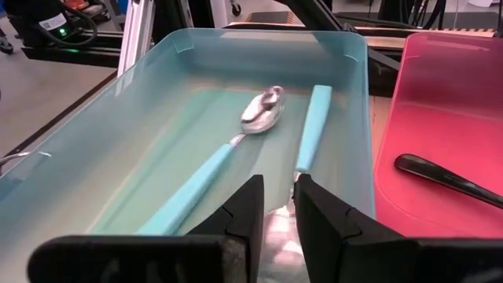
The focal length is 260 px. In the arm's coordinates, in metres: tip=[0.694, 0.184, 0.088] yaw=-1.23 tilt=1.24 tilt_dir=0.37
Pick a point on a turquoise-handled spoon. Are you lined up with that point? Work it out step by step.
Turquoise-handled spoon: pixel (312, 129)
Going straight down, the gripper lands at: (280, 262)
Error right in the image ≈ 0.035 m
Error up in the image ≈ 0.096 m
Image right, in the arm's axes = (cos(yaw), sin(yaw)) = (cos(-1.23), sin(-1.23)) = (0.334, -0.942)
Image up, in the arm's axes = (-sin(yaw), cos(yaw)) = (0.942, 0.334)
Move = error right × image right + error up × image up = 0.035 × (0.334, -0.942) + 0.096 × (0.942, 0.334) = (0.102, -0.001) m
Target = tip + move = (0.694, 0.184) + (0.102, -0.001) = (0.796, 0.183) m
Length of the move = √(0.102² + (-0.001)²) = 0.102 m
Lined up (within 0.02 m)? 0.102 ≥ 0.02, so no
